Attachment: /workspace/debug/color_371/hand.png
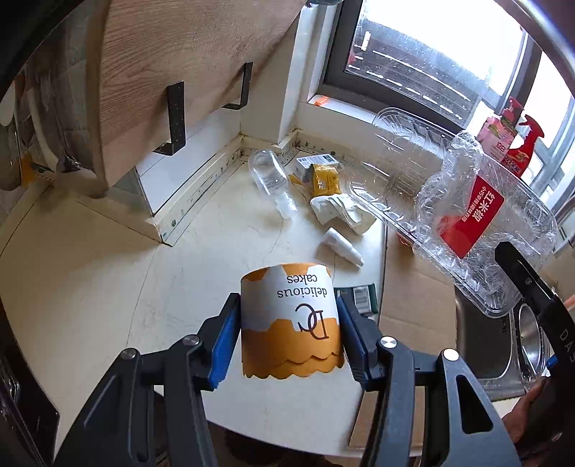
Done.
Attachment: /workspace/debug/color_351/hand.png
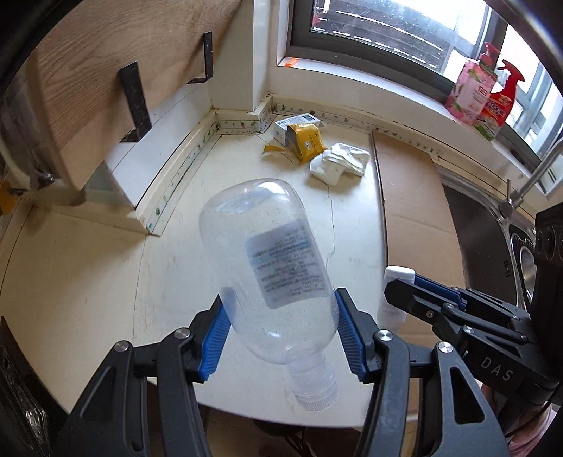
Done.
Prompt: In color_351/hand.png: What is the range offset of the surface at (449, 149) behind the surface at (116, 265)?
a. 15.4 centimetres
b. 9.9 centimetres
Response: a

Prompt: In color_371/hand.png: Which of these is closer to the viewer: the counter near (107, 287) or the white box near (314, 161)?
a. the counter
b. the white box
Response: a

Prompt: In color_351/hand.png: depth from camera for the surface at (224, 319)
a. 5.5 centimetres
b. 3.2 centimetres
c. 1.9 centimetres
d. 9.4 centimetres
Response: d

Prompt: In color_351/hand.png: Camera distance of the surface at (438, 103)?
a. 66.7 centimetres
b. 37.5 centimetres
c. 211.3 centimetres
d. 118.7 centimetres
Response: b

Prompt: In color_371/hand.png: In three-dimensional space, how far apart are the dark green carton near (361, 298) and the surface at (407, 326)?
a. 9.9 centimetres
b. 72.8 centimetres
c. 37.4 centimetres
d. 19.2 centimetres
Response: a

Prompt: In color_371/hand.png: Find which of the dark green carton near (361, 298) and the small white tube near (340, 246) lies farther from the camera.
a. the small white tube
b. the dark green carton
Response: a

